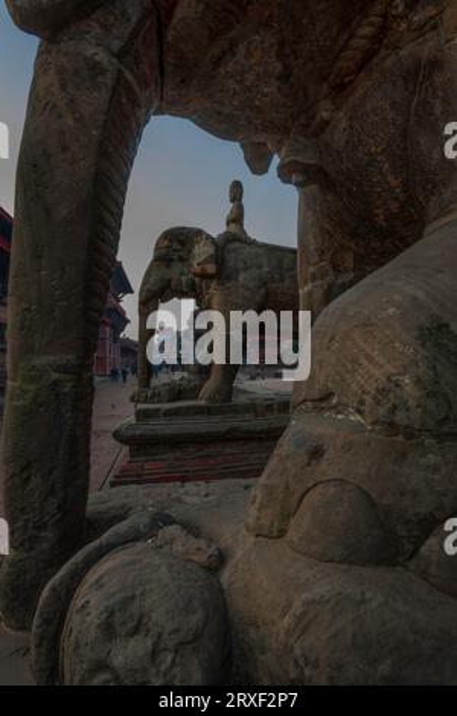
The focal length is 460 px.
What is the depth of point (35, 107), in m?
2.068
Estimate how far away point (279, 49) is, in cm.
233.9
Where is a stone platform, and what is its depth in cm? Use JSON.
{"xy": [200, 441], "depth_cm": 463.1}
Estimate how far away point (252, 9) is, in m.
2.222
